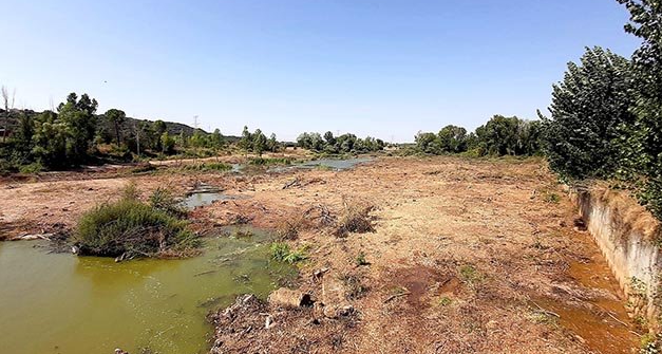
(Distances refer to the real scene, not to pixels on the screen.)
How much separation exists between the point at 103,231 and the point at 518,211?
16.8 metres

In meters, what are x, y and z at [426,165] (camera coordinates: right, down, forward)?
(12.12, -1.49, 44.20)

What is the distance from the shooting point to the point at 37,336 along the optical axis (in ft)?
21.6

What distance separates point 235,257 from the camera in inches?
434

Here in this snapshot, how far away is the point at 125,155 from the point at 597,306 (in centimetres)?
4946

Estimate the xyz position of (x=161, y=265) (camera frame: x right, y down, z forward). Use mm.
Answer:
(-5436, 2826, 10338)

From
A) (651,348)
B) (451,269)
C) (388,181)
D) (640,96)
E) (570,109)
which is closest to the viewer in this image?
(651,348)

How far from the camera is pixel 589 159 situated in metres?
12.2

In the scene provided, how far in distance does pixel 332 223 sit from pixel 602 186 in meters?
9.19

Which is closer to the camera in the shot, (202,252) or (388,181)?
(202,252)

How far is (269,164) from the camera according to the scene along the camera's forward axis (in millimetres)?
47893

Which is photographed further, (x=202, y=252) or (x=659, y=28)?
(x=202, y=252)

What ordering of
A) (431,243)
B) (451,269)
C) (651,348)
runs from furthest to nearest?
1. (431,243)
2. (451,269)
3. (651,348)

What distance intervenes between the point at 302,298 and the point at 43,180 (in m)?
29.8

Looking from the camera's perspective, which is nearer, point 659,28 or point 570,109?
point 659,28

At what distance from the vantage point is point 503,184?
24.7 meters

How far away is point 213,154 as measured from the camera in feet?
188

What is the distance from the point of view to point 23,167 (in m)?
29.1

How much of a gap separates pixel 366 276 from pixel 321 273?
1.27 meters

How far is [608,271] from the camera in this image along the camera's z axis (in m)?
9.26

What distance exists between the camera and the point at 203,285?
896 centimetres

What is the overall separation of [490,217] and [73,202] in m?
21.3

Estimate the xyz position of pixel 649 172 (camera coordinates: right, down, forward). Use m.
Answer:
(5.51, -0.07, 6.20)
